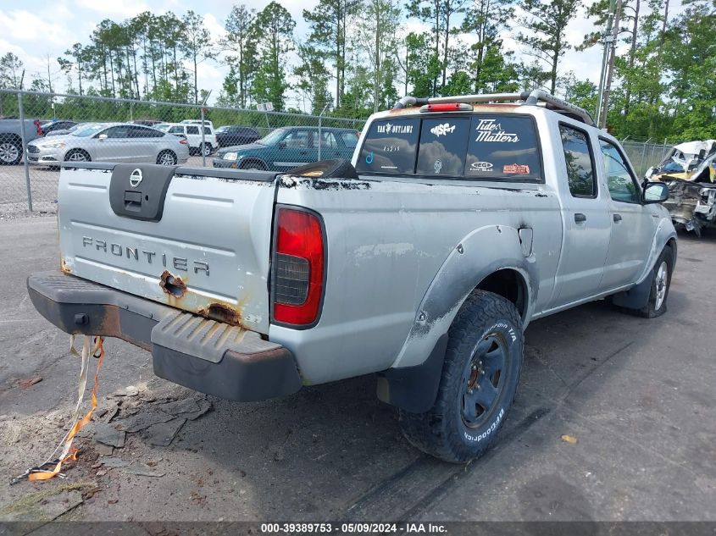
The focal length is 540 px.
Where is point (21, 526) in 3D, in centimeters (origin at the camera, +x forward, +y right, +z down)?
(225, -139, 107)

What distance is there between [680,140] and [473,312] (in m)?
29.7

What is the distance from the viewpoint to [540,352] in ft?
14.7

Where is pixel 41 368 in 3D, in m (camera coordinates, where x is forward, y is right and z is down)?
(3.73, -2.18, 0.69)

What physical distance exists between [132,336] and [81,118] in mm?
13422

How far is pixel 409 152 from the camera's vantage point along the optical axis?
4.31 meters

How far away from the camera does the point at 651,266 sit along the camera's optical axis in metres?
5.12

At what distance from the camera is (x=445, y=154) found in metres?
4.10

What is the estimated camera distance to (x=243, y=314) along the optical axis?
2.16 metres

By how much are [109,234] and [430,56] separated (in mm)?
40699

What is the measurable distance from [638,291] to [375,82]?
37.6 m

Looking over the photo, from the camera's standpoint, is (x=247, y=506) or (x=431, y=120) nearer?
(x=247, y=506)

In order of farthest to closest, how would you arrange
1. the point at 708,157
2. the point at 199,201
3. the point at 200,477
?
the point at 708,157 → the point at 200,477 → the point at 199,201

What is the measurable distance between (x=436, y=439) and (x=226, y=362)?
116cm

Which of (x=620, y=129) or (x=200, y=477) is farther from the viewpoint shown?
(x=620, y=129)

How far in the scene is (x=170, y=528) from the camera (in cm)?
225

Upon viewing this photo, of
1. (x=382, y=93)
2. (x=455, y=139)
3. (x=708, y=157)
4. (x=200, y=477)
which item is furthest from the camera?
(x=382, y=93)

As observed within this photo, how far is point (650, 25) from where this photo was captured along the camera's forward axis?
37.5 meters

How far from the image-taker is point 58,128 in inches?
854

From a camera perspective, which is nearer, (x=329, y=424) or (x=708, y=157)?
(x=329, y=424)

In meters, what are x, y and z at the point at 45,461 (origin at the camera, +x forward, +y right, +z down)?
(2.68, -1.55, 0.96)

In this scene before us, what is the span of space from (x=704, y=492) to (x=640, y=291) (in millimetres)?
2951

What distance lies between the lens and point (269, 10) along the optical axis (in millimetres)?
50875
